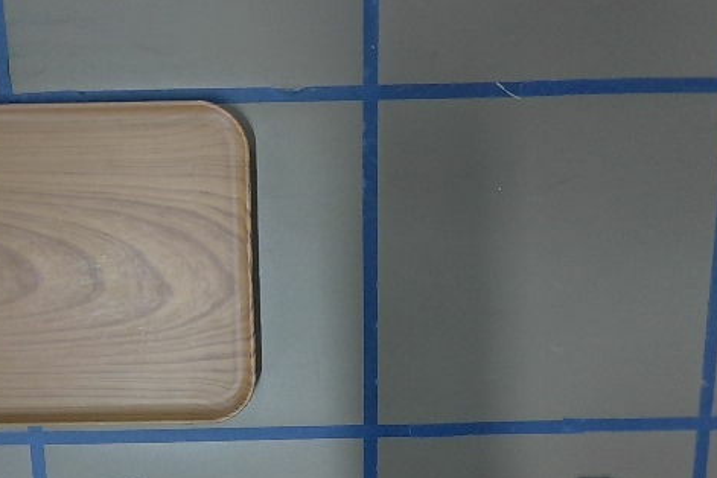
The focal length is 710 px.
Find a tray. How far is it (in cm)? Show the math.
Pixel: (26, 264)
Endpoints: (28, 105), (34, 420)
Apparent size = √((34 - 28)² + (420 - 105)²) = 315 px
True size ≈ 22.3 cm
Distance = focal length · true size / apparent size = 710 · 22.3 / 315 = 50.3 cm
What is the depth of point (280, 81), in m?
0.47
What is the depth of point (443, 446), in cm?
51.4
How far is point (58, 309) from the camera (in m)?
0.49
